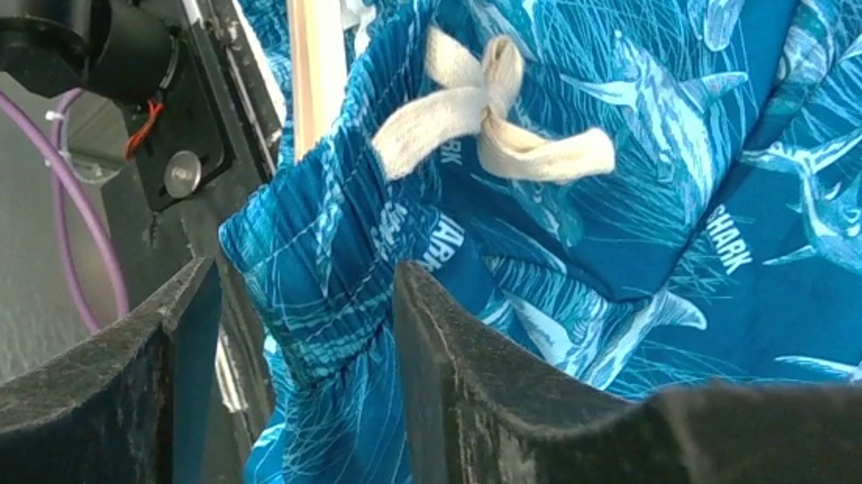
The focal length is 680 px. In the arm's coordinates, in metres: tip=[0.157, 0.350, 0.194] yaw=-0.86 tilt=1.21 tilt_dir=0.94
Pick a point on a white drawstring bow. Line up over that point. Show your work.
White drawstring bow: at (464, 111)
Where the gripper would land: (309, 272)
Error right in the image ≈ 0.024 m
Error up in the image ≈ 0.046 m
Image right, in the arm's axes = (cos(yaw), sin(yaw)) = (cos(-0.86), sin(-0.86)) = (0.652, -0.758)
Image up, in the arm's axes = (-sin(yaw), cos(yaw)) = (0.758, 0.652)
Move = error right * image right + error up * image up = 0.024 * (0.652, -0.758) + 0.046 * (0.758, 0.652) = (0.051, 0.012) m
Goal = tip + move = (0.157, 0.350) + (0.051, 0.012) = (0.208, 0.362) m
Length of the move = sqrt(0.051^2 + 0.012^2) = 0.052 m
Lined up before the move (within 0.02 m)? 0.052 >= 0.02, so no
